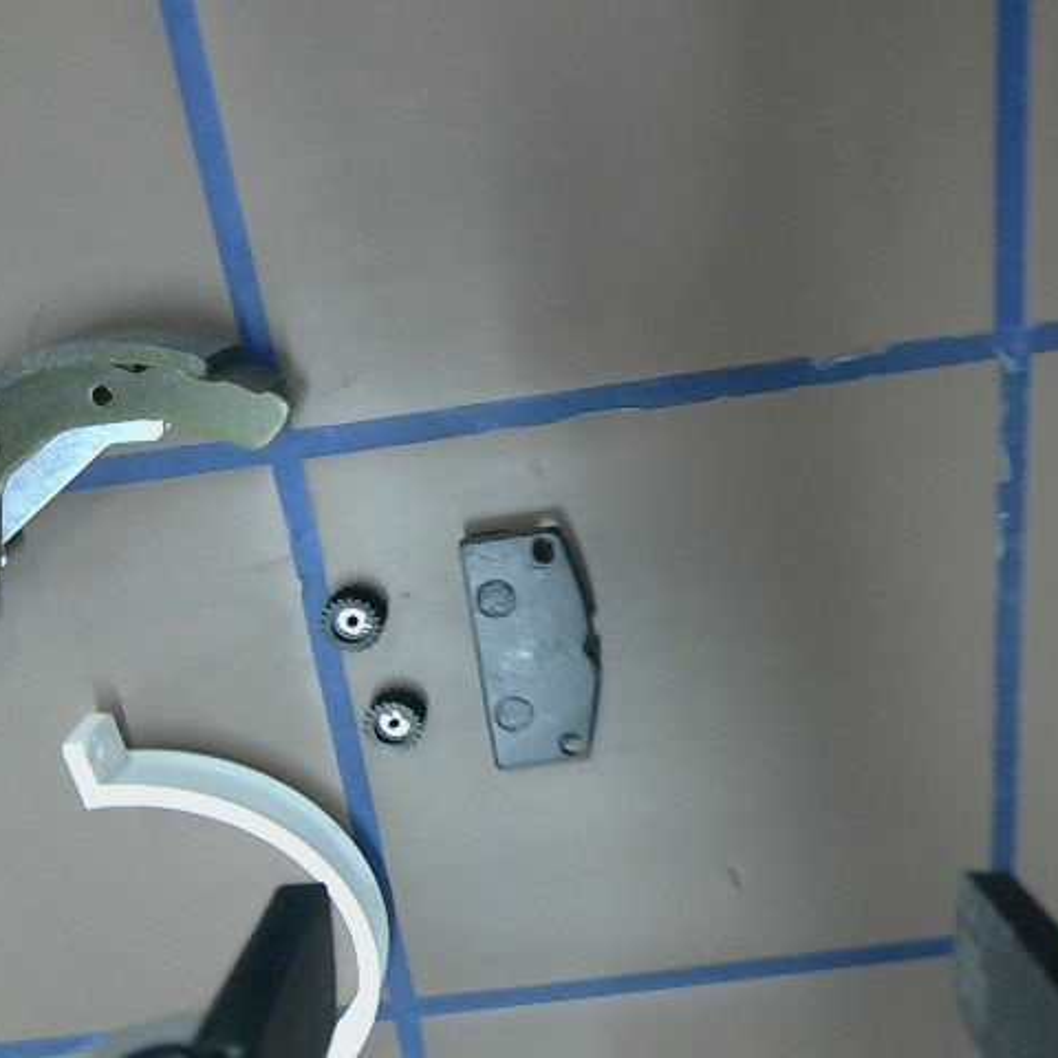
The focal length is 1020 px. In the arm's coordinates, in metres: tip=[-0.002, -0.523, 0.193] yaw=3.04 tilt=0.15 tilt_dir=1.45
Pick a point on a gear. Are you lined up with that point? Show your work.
Gear: pixel (353, 618)
Going straight down, the gripper lands at: (597, 549)
Error right in the picture ≈ -0.085 m
Error up in the picture ≈ -0.023 m
Picture right, in the arm's axes = (cos(yaw), sin(yaw)) = (cos(3.04), sin(3.04)) = (-0.995, 0.101)
Picture up, in the arm's axes = (-sin(yaw), cos(yaw)) = (-0.101, -0.995)
Move = error right × picture right + error up × picture up = -0.085 × (-0.995, 0.101) + (-0.023) × (-0.101, -0.995) = (0.087, 0.014) m
Goal = tip + move = (-0.002, -0.523) + (0.087, 0.014) = (0.085, -0.509) m
Distance to move = √(0.087² + 0.014²) = 0.088 m
Lined up (within 0.02 m)? 0.088 ≥ 0.02, so no
